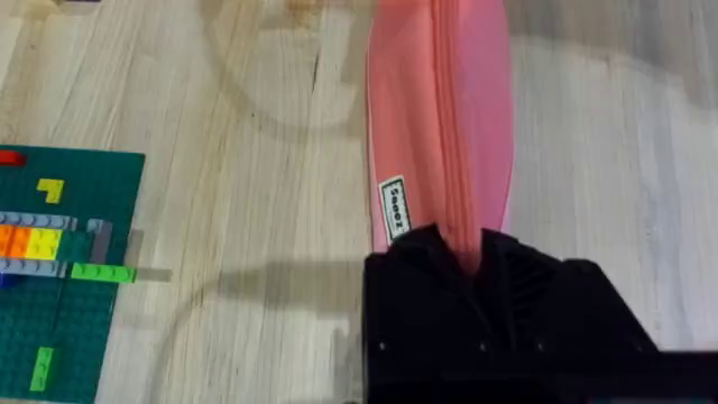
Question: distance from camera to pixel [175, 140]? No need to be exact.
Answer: Close to 287 millimetres.

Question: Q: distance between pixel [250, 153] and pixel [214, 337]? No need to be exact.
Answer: ~123 millimetres

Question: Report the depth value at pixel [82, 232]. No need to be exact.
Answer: I'd estimate 215 millimetres.

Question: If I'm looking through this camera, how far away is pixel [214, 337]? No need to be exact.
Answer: Roughly 256 millimetres.

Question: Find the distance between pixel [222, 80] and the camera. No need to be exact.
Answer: It's 298 millimetres away.

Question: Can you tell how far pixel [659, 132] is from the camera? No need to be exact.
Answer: The depth is 282 millimetres.

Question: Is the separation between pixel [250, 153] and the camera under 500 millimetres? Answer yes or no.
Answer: yes

